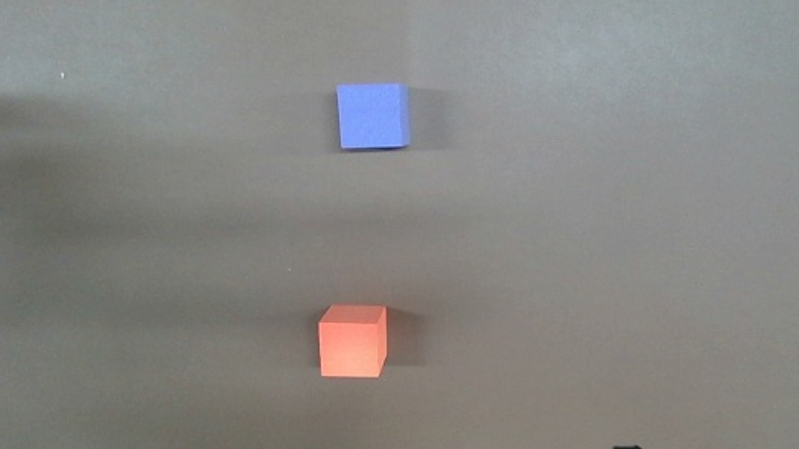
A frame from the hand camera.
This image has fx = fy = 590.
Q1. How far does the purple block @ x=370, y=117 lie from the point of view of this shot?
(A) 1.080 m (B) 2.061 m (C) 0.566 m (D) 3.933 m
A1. (C)

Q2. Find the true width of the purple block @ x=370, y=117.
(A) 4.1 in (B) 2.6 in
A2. (B)

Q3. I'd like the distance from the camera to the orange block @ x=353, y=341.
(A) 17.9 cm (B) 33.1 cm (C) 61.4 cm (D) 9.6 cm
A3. (C)

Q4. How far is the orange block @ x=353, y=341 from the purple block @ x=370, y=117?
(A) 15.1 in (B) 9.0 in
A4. (B)

